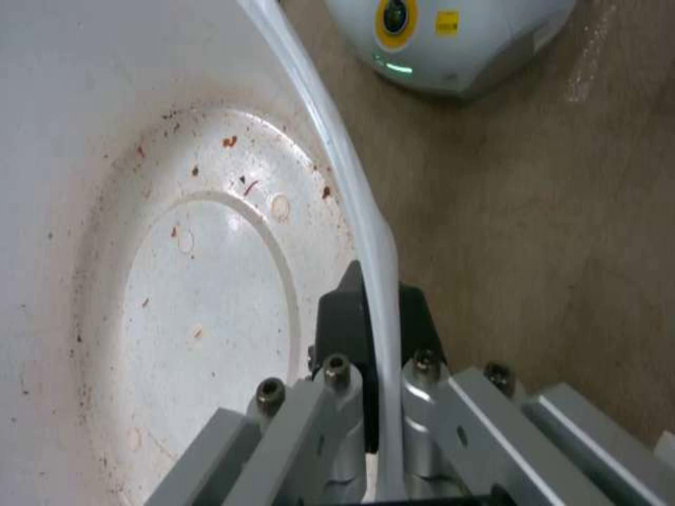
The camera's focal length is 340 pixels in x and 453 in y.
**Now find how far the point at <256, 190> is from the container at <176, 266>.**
roughly 5.7 centimetres

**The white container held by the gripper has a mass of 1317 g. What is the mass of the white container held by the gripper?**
1317 g

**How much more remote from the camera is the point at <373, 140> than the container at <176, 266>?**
roughly 78.4 centimetres

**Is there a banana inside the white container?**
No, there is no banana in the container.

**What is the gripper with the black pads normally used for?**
Grasping and holding objects

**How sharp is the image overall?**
Slightly soft and low resolution

